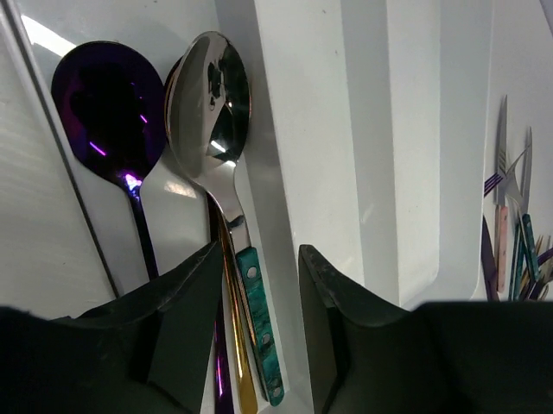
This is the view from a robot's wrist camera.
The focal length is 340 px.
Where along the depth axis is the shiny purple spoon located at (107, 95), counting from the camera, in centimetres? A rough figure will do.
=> 11 centimetres
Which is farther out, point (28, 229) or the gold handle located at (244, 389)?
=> The gold handle located at (244, 389)
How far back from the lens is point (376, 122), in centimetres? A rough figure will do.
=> 22 centimetres
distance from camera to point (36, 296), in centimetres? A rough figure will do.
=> 14 centimetres
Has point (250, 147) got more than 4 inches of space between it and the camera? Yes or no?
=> Yes
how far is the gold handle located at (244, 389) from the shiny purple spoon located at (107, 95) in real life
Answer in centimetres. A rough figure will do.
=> 18 centimetres
